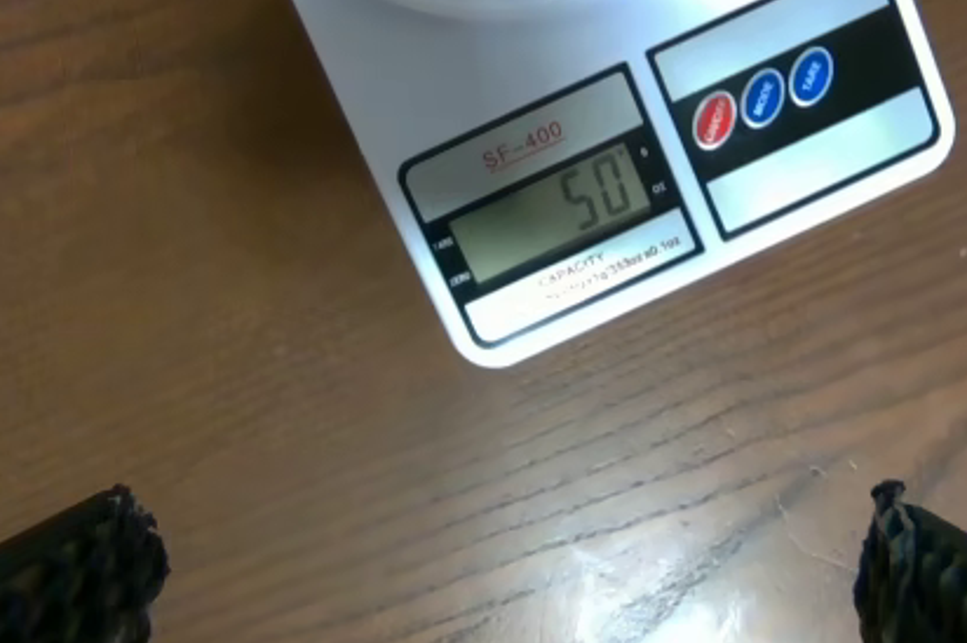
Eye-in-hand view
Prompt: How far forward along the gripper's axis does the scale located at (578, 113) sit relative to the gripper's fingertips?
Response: ~13.0 cm

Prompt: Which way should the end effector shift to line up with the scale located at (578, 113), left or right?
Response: Right

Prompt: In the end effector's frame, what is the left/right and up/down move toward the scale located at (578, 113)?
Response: Right 1.7 cm, up 2.2 cm

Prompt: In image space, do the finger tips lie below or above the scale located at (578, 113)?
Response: Below

